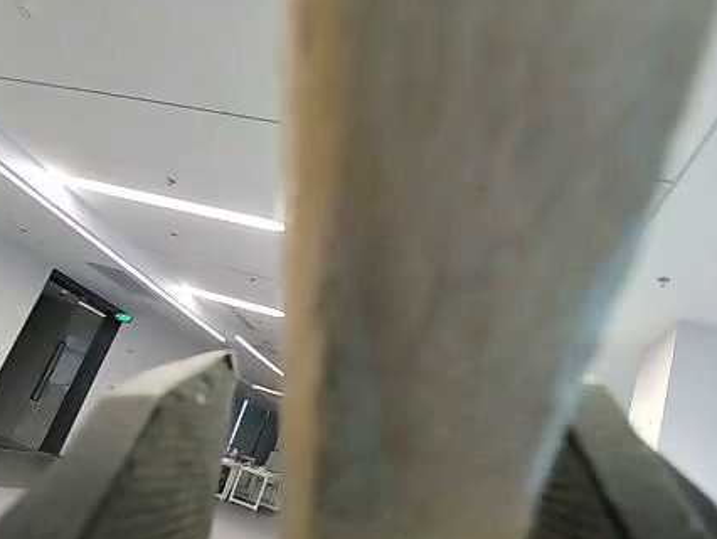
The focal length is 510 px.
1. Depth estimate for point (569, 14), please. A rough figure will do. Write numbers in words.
forty-nine millimetres
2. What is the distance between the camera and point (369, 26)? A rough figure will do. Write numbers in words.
forty-nine millimetres
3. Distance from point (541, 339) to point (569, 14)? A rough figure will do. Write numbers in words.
thirty millimetres
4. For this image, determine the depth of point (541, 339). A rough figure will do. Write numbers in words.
fifty-five millimetres
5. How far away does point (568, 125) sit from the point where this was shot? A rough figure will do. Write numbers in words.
forty-nine millimetres
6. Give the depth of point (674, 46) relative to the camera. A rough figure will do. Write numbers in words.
forty-eight millimetres
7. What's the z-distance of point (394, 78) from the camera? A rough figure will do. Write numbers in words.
fifty millimetres
